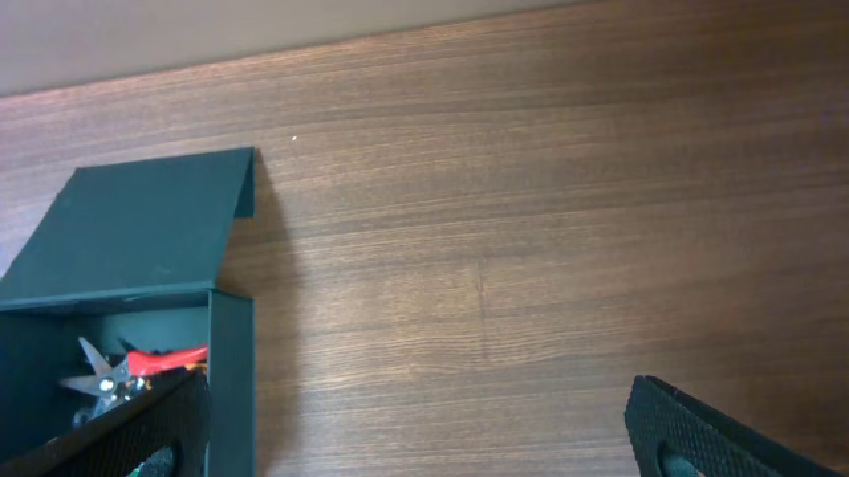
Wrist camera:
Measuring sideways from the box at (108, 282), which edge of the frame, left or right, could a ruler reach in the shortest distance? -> Left
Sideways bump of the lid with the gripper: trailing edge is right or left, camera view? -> Right
